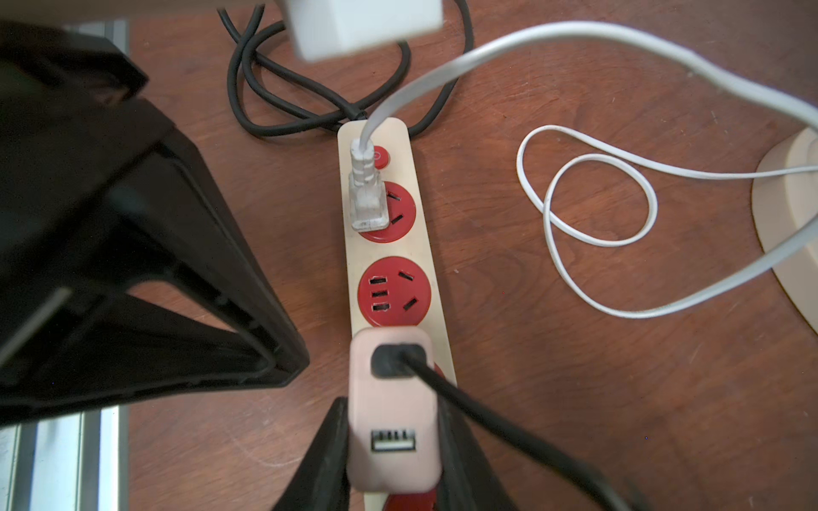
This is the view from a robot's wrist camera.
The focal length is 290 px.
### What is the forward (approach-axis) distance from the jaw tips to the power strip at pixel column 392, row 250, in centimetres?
7.2 cm.

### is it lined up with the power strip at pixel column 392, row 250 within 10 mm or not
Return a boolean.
False

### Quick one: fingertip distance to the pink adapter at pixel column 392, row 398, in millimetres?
25 mm.

